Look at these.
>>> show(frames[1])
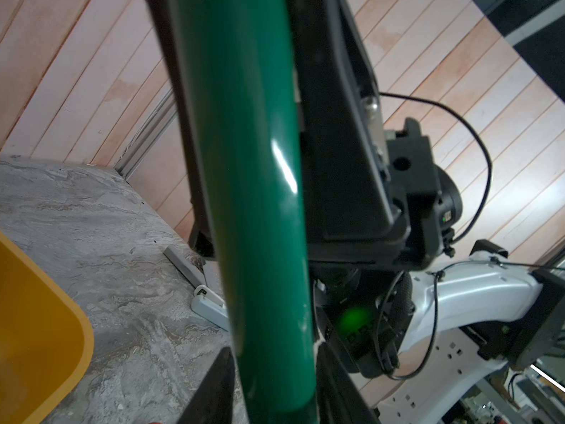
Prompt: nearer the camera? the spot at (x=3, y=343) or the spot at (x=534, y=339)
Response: spot at (x=3, y=343)

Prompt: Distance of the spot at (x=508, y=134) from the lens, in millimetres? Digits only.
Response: 689

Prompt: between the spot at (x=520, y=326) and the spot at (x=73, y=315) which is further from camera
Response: spot at (x=520, y=326)

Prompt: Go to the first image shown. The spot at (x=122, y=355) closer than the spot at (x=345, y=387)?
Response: no

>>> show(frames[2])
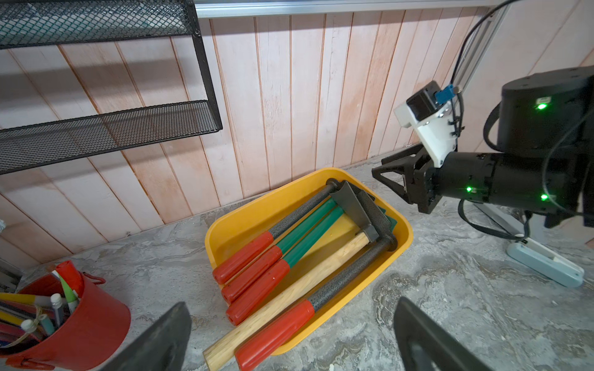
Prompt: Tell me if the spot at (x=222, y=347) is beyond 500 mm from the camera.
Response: no

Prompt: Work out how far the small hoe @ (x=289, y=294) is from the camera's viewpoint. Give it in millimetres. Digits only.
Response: 298

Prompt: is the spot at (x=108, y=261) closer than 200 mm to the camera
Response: no

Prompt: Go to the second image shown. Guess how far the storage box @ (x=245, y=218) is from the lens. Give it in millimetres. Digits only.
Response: 430

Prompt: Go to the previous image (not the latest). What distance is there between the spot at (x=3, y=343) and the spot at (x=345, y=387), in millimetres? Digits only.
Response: 300

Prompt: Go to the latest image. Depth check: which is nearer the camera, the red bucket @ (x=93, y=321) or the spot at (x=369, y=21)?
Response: red bucket @ (x=93, y=321)

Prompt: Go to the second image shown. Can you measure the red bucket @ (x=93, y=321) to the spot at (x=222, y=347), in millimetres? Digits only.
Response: 189

